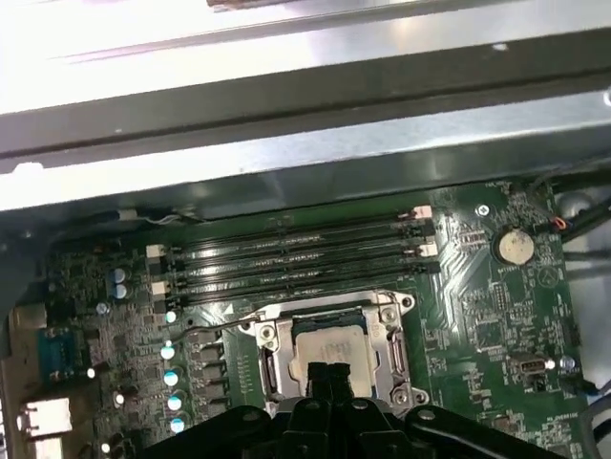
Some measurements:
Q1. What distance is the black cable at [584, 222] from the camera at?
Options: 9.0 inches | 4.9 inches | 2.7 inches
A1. 9.0 inches

